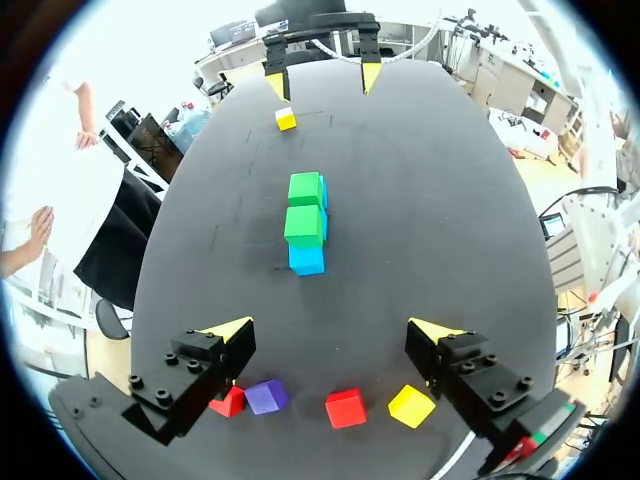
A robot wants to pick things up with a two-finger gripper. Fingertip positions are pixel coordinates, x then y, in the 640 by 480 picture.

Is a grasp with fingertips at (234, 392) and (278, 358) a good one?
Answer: No

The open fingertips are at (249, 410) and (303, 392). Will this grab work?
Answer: Yes

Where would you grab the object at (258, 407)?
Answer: [[249, 411], [296, 379]]

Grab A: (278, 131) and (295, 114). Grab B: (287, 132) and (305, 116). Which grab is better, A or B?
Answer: A

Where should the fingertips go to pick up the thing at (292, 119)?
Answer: [[274, 127], [300, 118]]

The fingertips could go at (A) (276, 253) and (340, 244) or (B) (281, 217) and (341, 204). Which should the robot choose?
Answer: A

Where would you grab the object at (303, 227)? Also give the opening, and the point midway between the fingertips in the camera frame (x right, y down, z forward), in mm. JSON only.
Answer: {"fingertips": [[280, 245], [335, 242]], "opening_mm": 58, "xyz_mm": [-23, -1, 211]}

